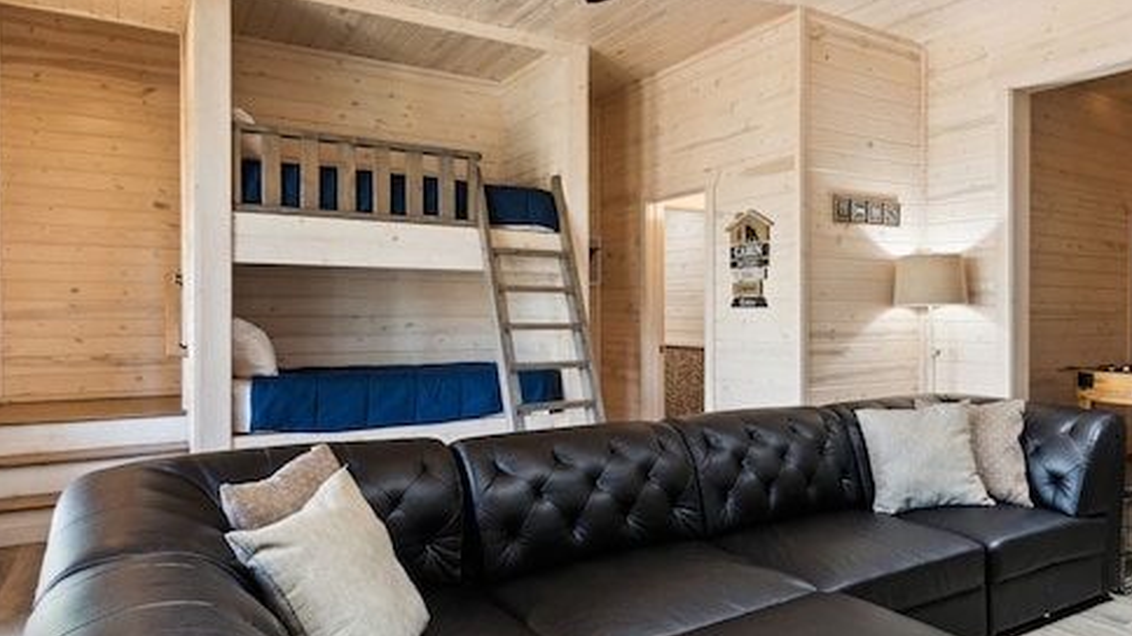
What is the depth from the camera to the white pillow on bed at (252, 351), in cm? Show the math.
Edges: (246, 319), (246, 378)
True size parallel to the image plane ≈ 31.6 cm
Apparent size = 378 - 319 = 59 px
Focal length ≈ 780 px
Depth = focal length × true size / apparent size = 780 × 31.6 / 59 = 417.8 cm
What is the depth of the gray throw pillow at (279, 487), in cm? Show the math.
Edges: (224, 513), (341, 464)
True size parallel to the image plane ≈ 29.9 cm
Apparent size = √((341 - 224)² + (513 - 464)²) = 127 px
Depth = focal length × true size / apparent size = 780 × 29.9 / 127 = 183.6 cm
